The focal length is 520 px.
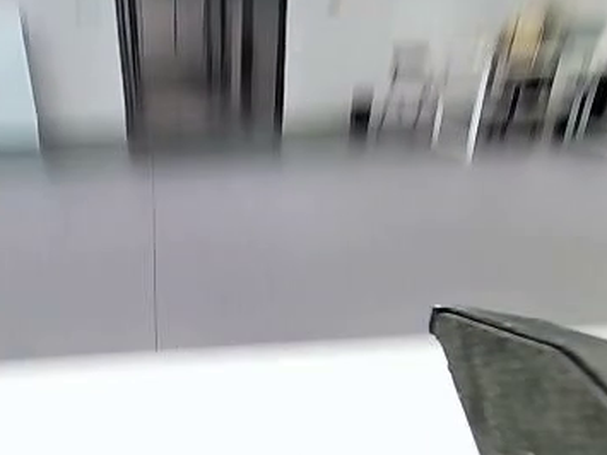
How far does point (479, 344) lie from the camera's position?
0.286 ft

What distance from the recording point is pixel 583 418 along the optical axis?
0.216 feet

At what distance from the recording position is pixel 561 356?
0.070m

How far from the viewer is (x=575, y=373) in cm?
6.8
